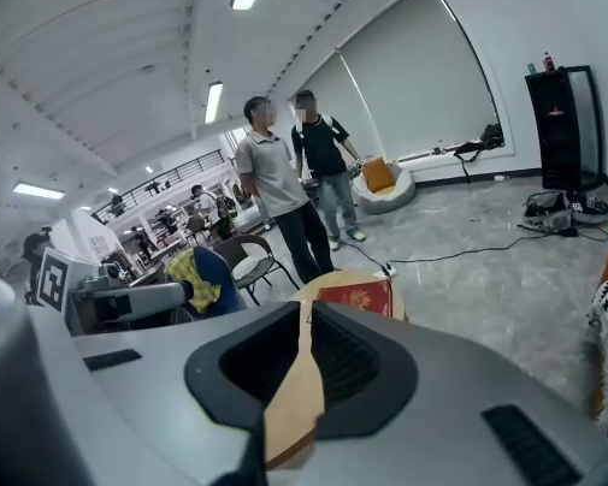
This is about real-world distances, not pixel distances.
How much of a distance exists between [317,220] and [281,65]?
3250 mm

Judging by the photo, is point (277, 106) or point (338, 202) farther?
point (277, 106)

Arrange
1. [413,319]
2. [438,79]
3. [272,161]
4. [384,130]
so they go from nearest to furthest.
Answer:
1. [413,319]
2. [272,161]
3. [438,79]
4. [384,130]

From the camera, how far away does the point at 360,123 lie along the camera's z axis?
257.6cm

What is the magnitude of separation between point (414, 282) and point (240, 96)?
4.290 metres

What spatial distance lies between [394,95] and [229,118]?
3.632 meters

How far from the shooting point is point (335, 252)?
1.974 metres

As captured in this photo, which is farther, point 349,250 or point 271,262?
point 349,250

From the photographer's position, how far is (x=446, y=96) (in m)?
1.413

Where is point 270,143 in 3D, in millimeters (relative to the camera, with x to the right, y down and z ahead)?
(-235, -671, 1113)

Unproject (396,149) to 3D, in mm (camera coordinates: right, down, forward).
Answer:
(1454, -1417, 2400)

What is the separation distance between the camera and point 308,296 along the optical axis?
82.7 centimetres

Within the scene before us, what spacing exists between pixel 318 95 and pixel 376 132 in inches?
56.50

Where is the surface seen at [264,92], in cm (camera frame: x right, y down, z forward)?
(-91.4, -330.4, 315.7)

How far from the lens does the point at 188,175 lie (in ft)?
12.865

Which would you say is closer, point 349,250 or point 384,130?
point 349,250

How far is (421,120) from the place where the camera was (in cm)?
184.2

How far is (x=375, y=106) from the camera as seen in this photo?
2.204 meters

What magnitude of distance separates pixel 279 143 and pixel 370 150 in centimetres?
225.6

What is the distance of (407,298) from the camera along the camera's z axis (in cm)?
104.9

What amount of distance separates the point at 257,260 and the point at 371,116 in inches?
107.18

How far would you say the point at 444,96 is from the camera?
1.425 metres

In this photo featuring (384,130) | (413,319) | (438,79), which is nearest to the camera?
(413,319)
